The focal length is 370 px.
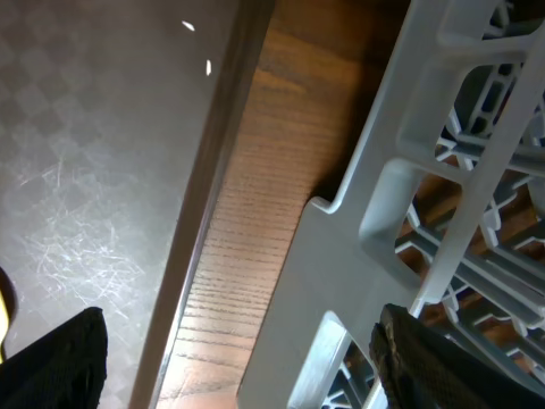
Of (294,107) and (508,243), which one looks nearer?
(294,107)

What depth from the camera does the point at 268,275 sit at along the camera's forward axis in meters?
0.222

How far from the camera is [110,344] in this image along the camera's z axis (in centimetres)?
21.2

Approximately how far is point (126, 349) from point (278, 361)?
0.304 ft

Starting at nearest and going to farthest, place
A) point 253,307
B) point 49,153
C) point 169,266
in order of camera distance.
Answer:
point 49,153 → point 169,266 → point 253,307

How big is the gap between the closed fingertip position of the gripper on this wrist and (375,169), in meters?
0.094

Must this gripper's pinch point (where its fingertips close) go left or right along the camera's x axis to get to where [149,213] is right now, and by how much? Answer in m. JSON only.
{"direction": "left", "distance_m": 0.056}

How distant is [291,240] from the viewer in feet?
0.717

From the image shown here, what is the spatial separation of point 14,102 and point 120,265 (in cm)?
9.7

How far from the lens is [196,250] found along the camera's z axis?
205 mm

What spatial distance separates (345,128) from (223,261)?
101 millimetres

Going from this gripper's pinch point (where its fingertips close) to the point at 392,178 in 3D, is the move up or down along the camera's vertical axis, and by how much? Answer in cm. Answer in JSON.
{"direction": "up", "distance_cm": 4.5}

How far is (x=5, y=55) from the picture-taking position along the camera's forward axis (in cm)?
15.5

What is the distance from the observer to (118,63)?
16.7 centimetres

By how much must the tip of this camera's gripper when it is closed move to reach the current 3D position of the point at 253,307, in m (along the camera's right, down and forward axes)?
(-0.002, 0.029, 0.133)

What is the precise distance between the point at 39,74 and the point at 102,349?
0.137 m

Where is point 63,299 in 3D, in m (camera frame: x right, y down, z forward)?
(-0.118, 0.054, 0.197)

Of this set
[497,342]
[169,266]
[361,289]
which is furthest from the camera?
[497,342]

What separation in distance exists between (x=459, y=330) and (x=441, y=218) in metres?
0.073

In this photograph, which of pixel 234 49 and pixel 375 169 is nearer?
pixel 375 169

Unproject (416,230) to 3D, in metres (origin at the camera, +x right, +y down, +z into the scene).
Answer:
(0.078, 0.014, 0.211)

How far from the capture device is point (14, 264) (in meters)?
0.185

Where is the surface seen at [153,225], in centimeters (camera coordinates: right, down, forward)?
(-6.5, 1.1, 19.5)

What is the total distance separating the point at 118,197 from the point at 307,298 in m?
0.110

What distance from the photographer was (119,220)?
0.623 ft

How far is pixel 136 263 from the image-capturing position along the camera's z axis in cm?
19.9
